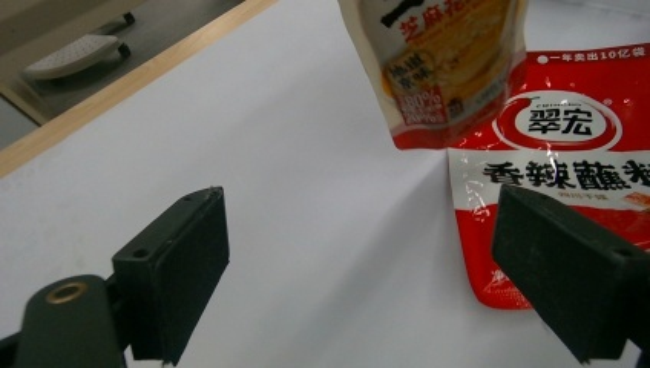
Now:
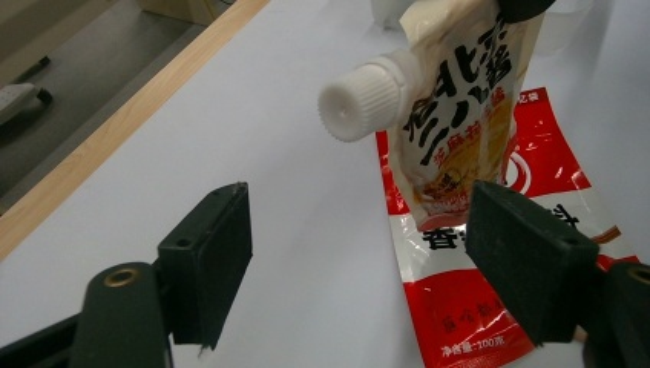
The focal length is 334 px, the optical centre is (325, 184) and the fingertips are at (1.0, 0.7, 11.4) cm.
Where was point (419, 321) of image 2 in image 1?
[468, 248]
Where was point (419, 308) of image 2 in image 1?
[470, 236]
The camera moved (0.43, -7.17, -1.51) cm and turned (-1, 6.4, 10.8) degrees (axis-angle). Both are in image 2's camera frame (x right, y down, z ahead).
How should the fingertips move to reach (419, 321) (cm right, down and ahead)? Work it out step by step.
Same point in image 1: (468, 248)
Lens distortion: small
Without the rotation = (468, 248) rotated by (1, -6.4, -10.8) degrees = (434, 216)
Parallax in y = 216 - 321 = -105 px
Pixels from centre = 216 - 184 = 32 px
Depth = (focal length * move down - pixels from centre * move ahead) / parallax = (334 * (-7.17) - 32 * (-1.51)) / (-105) = (-2394.78 - (-48.32)) / (-105) = -2346.46 / (-105) = 22.3 cm
Right of the camera = (x - centre x) * depth / focal length = (419 - 325) * 22.3 / 334 = 6.3 cm
Down from the camera = (y - centre y) * depth / focal length = (321 - 184) * 22.3 / 334 = 9.1 cm
Offset = (right, down, depth) - fingertips = (6.3, 9.1, 22.3) - (1.0, 0.7, 11.4) = (5.3, 8.4, 10.9) cm
Would the fingertips close on that exact spot? no
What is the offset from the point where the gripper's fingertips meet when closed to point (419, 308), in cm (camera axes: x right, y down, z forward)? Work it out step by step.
Same point in image 1: (470, 236)
Lens distortion: small
Without the rotation = (470, 236) rotated by (1, -6.4, -10.8) degrees = (434, 205)
Parallax in y = 205 - 308 = -103 px
Pixels from centre = 205 - 184 = 21 px
Depth = (focal length * move down - pixels from centre * move ahead) / parallax = (334 * (-7.17) - 21 * (-1.51)) / (-103) = (-2394.78 - (-31.71)) / (-103) = -2363.07 / (-103) = 22.9 cm
Right of the camera = (x - centre x) * depth / focal length = (419 - 325) * 22.9 / 334 = 6.4 cm
Down from the camera = (y - centre y) * depth / focal length = (308 - 184) * 22.9 / 334 = 8.5 cm
Offset = (right, down, depth) - fingertips = (6.4, 8.5, 22.9) - (1.0, 0.7, 11.4) = (5.4, 7.8, 11.5) cm
Would the fingertips close on that exact spot? no
